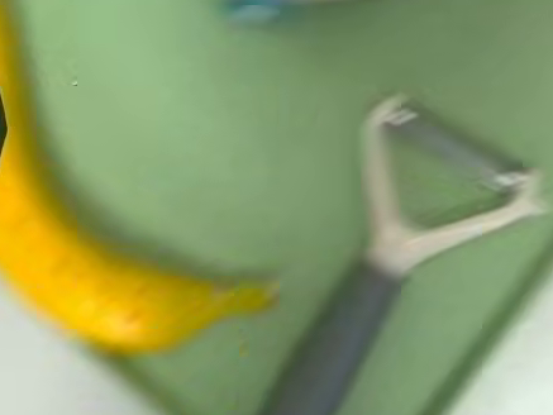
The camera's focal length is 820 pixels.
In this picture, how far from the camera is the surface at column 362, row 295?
30.4 cm.
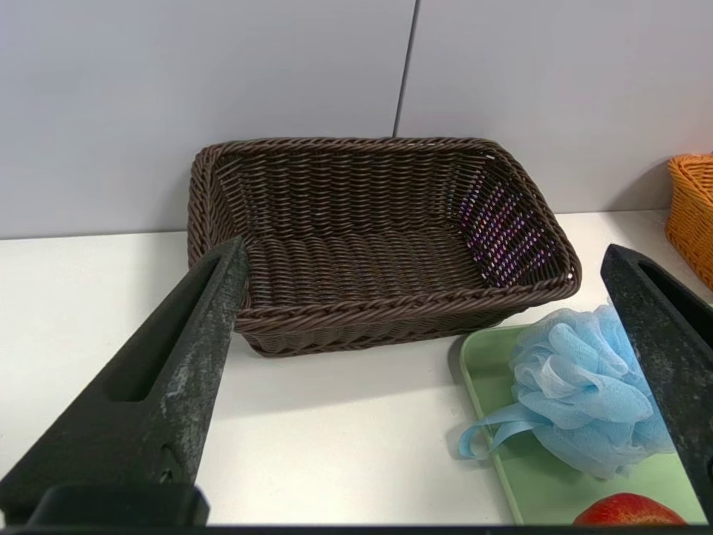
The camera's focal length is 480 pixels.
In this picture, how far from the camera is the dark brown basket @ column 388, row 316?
32.4 cm.
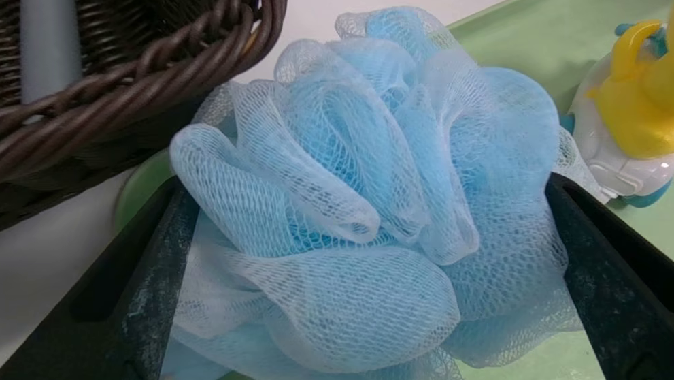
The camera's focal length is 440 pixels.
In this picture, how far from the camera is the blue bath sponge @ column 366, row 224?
9.3 cm.
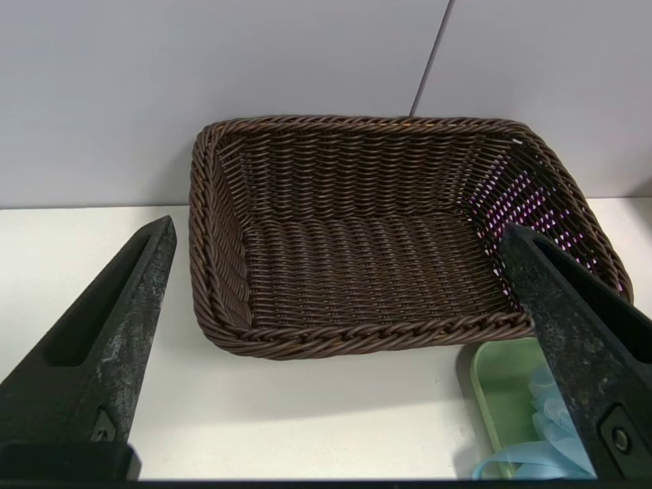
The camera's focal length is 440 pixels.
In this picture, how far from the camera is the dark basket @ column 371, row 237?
41.5 cm.
